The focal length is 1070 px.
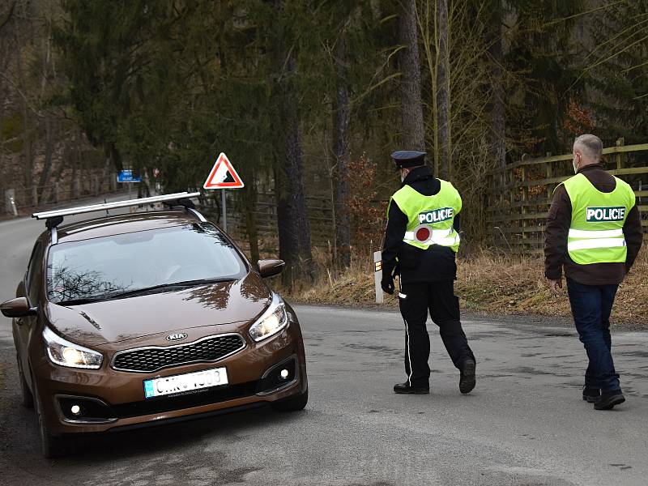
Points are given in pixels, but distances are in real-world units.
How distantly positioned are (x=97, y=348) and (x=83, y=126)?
20.0m

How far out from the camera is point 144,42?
83.6 feet

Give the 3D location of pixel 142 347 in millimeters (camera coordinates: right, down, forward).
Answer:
(-1139, 660, 6750)

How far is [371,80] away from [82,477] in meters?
18.6

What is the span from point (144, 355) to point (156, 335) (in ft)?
0.49

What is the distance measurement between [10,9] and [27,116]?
9516mm

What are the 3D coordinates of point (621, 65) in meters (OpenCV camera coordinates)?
(8.65, -5.17, 31.17)

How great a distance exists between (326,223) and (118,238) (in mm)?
31038

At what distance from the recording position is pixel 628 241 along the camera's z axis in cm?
745

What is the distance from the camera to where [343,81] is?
2384cm

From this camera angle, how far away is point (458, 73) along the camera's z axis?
23750mm

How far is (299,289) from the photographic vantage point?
75.7ft

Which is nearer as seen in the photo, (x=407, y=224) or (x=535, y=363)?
(x=407, y=224)

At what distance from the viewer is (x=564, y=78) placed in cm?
2878

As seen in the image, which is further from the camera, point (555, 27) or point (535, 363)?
point (555, 27)

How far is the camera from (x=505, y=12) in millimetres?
26172

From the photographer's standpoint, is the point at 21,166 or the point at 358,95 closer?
the point at 358,95

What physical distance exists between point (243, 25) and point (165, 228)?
16943mm

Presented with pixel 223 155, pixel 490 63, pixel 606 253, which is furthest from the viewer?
pixel 490 63

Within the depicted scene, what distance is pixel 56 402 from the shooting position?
682 centimetres

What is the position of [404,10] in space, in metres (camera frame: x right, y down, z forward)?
(1.80, -5.19, 23.91)

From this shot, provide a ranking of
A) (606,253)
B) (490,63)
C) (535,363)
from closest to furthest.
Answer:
(606,253) < (535,363) < (490,63)

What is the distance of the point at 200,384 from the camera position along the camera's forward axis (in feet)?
22.4
